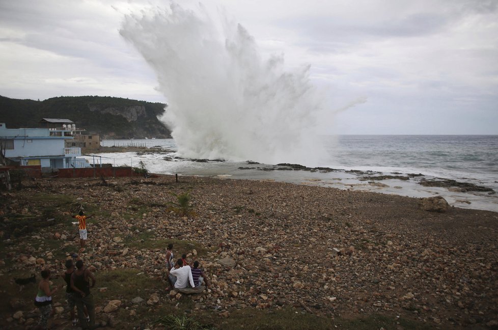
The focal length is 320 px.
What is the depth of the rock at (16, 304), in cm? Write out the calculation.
Edges: (9, 303), (24, 303)
Physical span ≈ 29.9 cm
Span in the image = 24 − 9 = 15 px
Distance = focal length × physical span / span in the image = 320 × 29.9 / 15 = 637.9 cm
